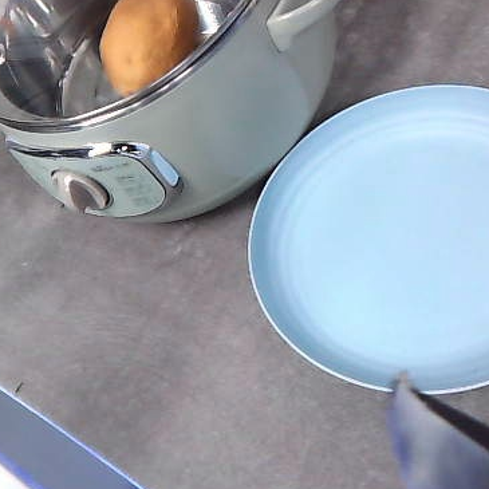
- the lid seen at <30, 30> distance along gripper axis (m): 0.387
- the brown potato distance along gripper axis (m): 0.325
- the plate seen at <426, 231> depth (m): 0.373
- left or right from the fingertips to the brown potato: left
